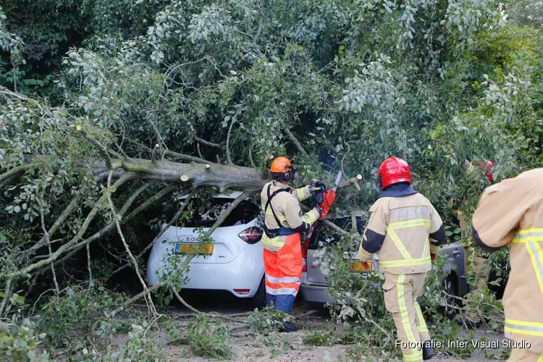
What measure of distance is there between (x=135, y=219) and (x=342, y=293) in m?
3.00

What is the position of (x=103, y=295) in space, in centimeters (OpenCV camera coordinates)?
(-159, 109, 562)

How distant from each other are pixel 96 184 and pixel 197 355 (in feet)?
6.41

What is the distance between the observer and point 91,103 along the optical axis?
18.4 feet

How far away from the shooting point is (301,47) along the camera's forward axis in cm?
624

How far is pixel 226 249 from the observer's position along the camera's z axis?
6762 millimetres

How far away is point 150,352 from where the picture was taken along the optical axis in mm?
4609

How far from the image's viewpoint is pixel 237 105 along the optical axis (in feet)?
21.1

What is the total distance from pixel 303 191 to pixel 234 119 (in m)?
1.10

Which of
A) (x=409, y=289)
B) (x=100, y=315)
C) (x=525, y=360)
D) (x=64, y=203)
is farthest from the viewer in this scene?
(x=64, y=203)

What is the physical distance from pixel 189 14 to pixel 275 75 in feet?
4.68

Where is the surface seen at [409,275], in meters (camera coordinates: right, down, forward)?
(1.04, 0.71, 4.48)

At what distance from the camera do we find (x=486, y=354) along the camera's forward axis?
504 centimetres

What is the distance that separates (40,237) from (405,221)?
446cm

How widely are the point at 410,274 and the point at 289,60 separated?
2.77 metres

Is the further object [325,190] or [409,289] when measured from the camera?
[325,190]

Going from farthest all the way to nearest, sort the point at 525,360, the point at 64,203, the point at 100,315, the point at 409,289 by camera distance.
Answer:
the point at 64,203
the point at 100,315
the point at 409,289
the point at 525,360

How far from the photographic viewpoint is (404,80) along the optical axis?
5.97m

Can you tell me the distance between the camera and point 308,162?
6.58 m

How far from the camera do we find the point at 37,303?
6.48 meters

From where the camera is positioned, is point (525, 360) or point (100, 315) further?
point (100, 315)

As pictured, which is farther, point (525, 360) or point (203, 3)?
point (203, 3)

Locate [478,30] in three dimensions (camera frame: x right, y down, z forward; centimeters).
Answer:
(218, -159, 627)
